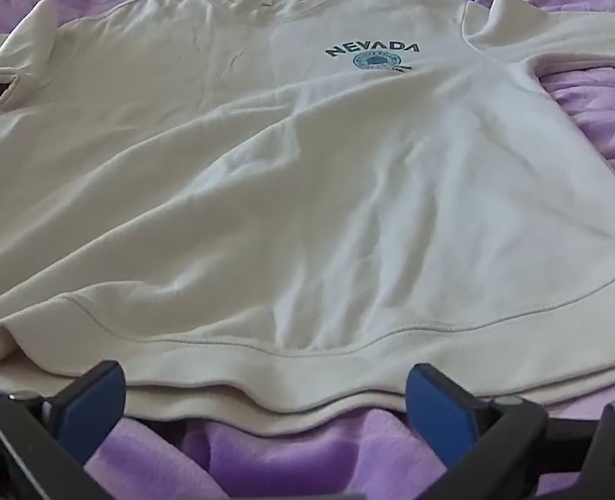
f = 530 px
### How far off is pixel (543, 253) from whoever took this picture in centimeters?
roughly 26.4 cm

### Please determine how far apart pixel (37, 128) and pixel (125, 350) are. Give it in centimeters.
roughly 26.0 cm

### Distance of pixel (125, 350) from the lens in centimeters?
roughly 23.5 cm

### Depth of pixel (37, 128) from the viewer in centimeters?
roughly 39.5 cm

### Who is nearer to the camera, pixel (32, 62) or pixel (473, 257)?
pixel (473, 257)

